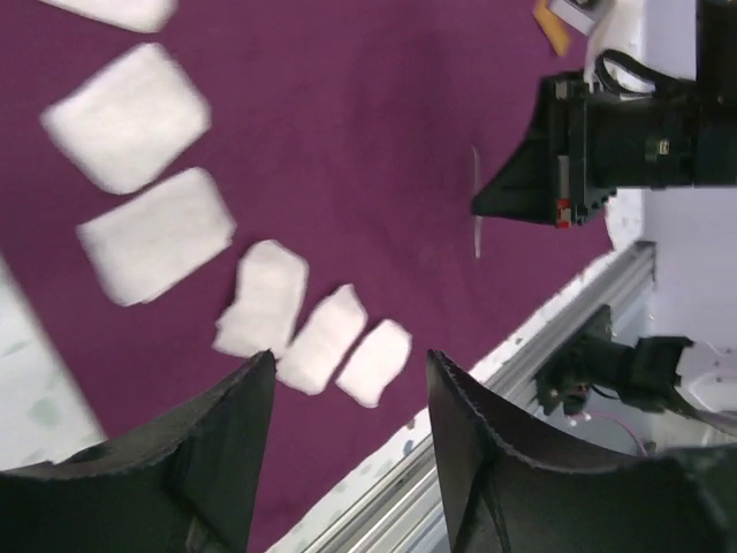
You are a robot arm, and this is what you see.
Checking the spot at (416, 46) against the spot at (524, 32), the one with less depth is the spot at (416, 46).
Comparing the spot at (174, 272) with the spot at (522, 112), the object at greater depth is the spot at (522, 112).
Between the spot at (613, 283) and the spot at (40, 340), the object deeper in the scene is the spot at (613, 283).
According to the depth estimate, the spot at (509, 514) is 2.5 in from the camera.
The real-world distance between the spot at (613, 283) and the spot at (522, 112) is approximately 14.1 in.
